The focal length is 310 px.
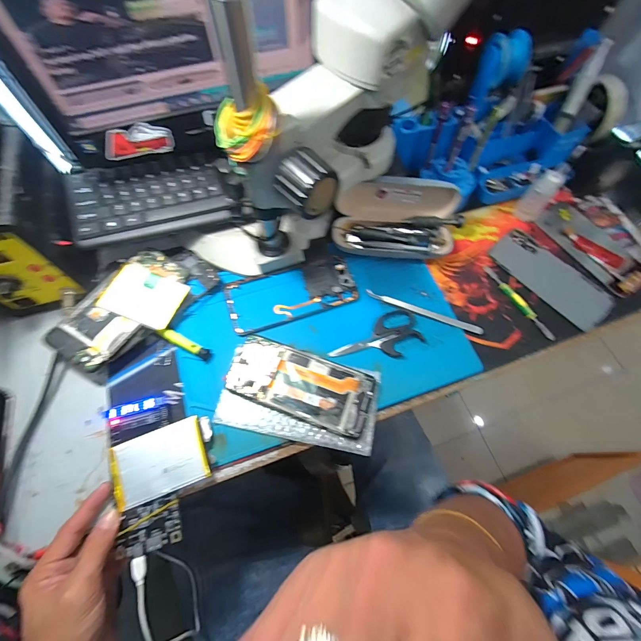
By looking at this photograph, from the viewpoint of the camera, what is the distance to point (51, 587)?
0.266 m

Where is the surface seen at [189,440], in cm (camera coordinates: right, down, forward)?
(-13.5, 12.4, 32.3)

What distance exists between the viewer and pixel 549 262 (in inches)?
17.07

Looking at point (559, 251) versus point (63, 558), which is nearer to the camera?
point (63, 558)

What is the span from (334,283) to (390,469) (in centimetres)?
29.8

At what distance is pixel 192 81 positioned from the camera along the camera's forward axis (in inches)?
13.09

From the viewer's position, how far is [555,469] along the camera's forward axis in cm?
89.4

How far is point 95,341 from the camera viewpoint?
1.162ft

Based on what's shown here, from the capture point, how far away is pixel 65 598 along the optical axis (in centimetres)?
25.4

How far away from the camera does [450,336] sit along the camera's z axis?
391mm

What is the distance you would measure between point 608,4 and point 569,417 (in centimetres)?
148.0

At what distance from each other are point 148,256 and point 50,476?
10.41 inches

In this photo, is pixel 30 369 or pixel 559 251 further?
pixel 559 251

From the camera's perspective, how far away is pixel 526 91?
0.443 metres

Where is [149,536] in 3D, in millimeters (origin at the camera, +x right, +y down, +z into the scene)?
(-164, 206, 301)

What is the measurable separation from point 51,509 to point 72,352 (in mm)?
157

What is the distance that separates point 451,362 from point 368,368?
0.341ft

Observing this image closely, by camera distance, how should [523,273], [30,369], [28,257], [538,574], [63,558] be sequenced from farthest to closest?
[523,273] → [30,369] → [28,257] → [63,558] → [538,574]

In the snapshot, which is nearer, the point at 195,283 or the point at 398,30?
the point at 398,30

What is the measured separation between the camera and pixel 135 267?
393 mm

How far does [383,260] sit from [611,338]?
3.875ft

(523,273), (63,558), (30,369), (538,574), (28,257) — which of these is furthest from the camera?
(523,273)

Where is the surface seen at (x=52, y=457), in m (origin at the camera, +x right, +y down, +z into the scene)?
(-0.282, 0.144, 0.332)
